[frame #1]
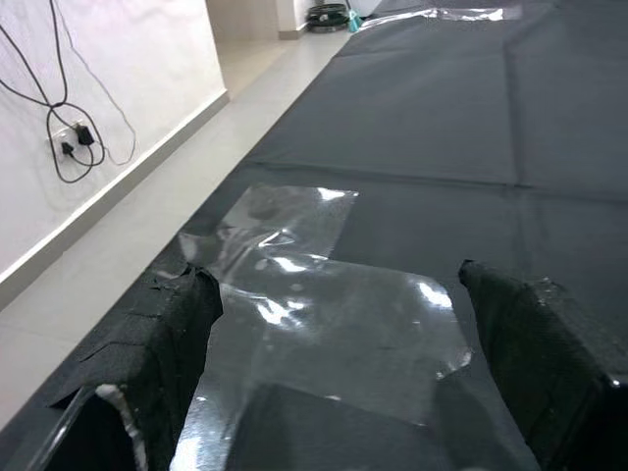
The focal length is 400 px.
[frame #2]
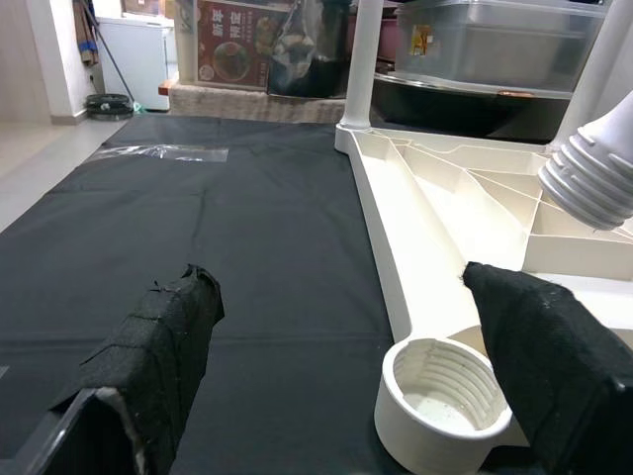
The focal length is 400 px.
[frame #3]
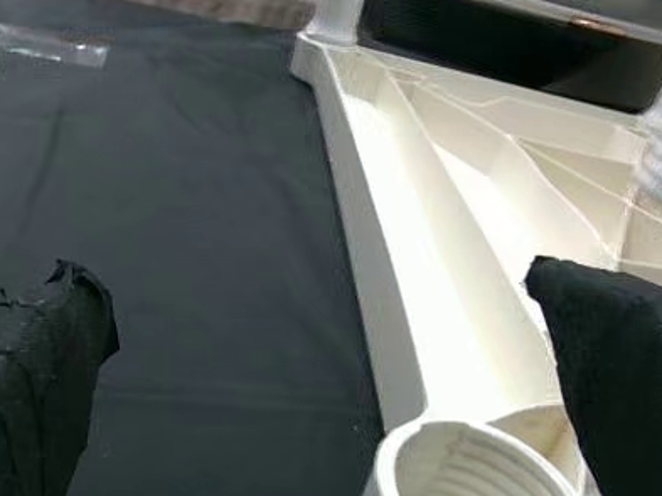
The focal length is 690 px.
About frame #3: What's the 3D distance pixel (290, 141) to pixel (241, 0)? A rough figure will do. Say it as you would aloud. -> twenty-five inches
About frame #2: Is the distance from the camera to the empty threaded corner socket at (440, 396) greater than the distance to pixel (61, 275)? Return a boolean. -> false
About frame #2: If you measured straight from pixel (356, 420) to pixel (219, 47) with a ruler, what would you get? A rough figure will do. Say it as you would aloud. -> thirty-nine inches
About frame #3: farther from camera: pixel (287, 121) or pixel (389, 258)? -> pixel (287, 121)
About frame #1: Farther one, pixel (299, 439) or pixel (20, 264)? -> pixel (20, 264)
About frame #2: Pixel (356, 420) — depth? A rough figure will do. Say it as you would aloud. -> eight inches
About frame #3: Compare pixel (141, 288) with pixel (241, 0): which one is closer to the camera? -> pixel (141, 288)
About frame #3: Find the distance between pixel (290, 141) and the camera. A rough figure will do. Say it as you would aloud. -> eighteen inches
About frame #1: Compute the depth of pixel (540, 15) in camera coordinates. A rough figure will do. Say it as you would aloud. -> fifteen inches
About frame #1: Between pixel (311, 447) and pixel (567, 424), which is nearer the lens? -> pixel (567, 424)
